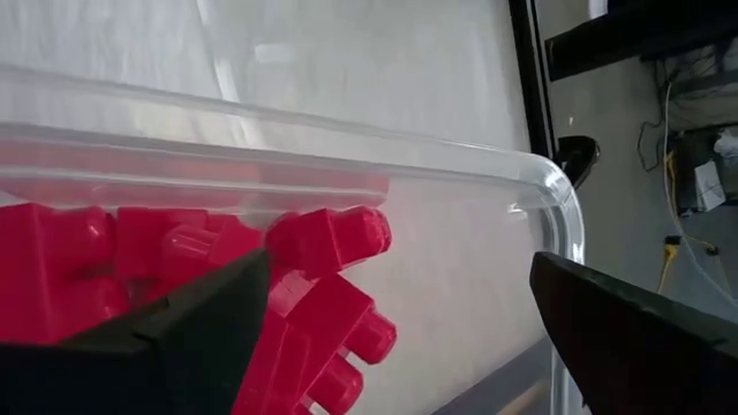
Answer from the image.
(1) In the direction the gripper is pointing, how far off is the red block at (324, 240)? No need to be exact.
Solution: Around 8 centimeters to go.
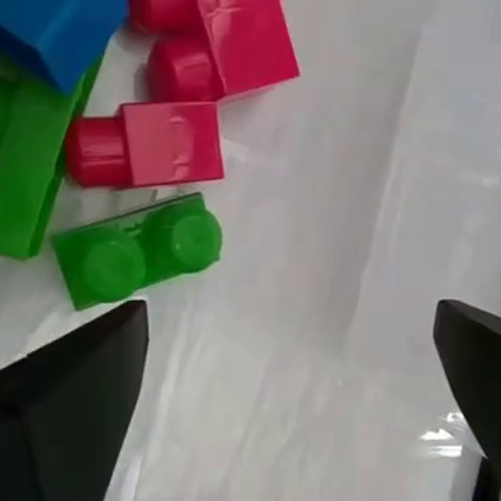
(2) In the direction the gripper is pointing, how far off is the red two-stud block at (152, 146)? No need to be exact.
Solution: Around 8 centimeters to go.
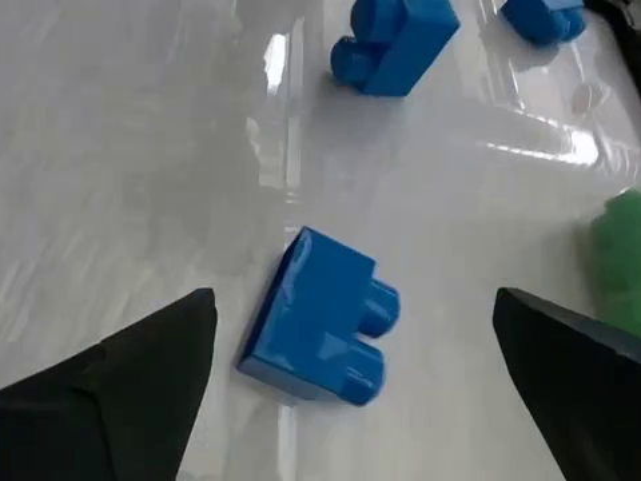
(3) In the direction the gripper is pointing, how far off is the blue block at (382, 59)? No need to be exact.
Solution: Around 19 centimeters to go.
